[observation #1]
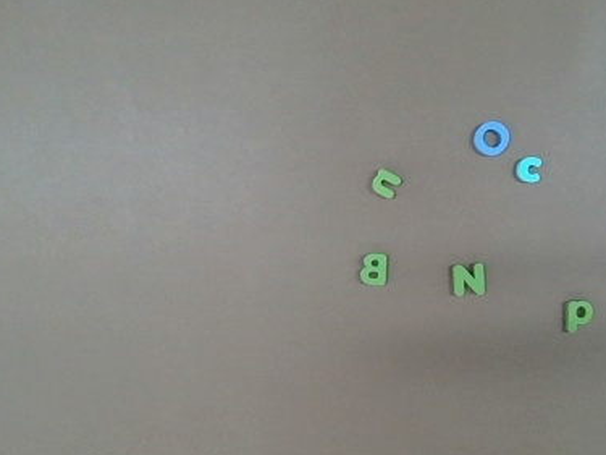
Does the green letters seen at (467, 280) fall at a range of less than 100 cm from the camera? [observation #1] Yes.
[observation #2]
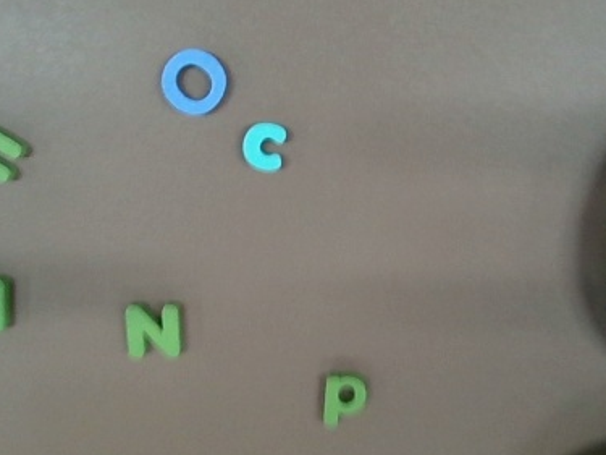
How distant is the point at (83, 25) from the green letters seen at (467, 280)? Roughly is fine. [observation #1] 45 cm.
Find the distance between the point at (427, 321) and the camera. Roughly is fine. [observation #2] 37 cm.
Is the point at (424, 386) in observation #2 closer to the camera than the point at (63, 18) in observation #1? Yes.
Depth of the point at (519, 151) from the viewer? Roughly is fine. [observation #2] 35 cm.
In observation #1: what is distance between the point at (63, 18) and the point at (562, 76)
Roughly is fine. 49 cm.
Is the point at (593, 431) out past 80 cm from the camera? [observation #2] No.
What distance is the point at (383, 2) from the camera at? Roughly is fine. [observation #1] 62 cm.
